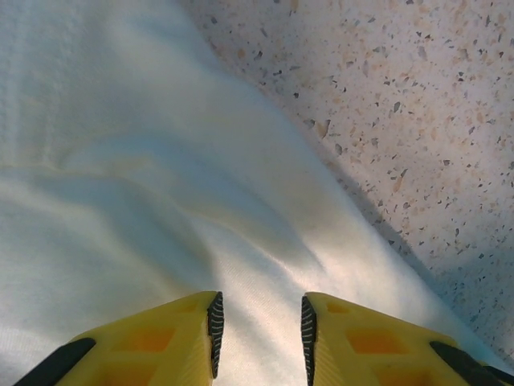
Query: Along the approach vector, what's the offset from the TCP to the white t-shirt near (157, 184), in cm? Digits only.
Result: 1.2
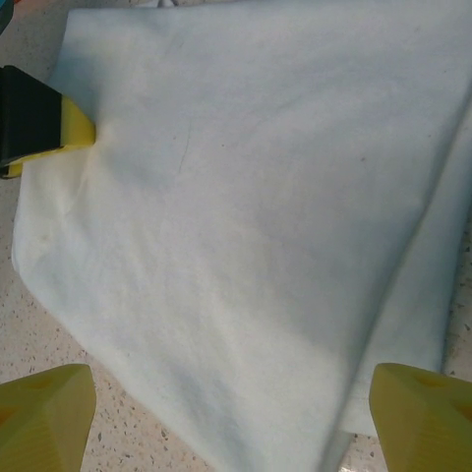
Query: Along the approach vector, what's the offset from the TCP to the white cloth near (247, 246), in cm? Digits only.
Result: 11.4
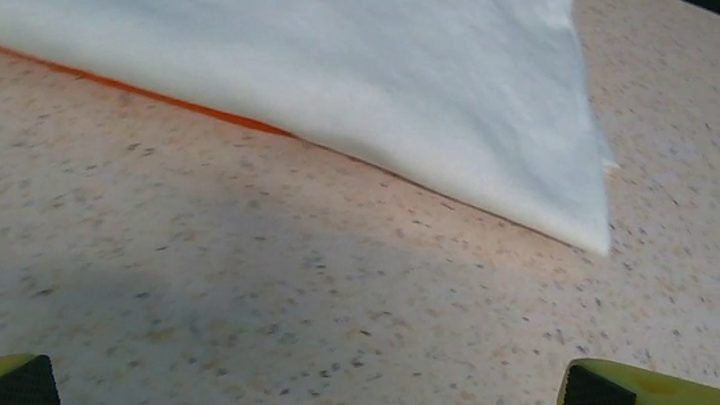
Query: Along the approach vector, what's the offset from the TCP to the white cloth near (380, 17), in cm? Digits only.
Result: 16.5
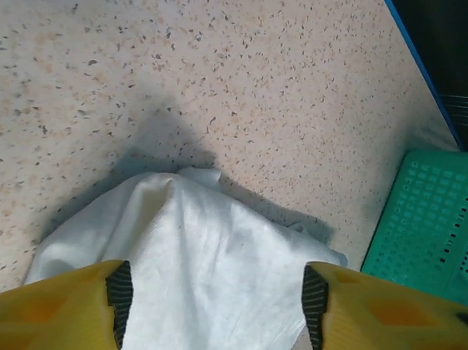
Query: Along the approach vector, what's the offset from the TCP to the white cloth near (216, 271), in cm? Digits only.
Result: 10.3
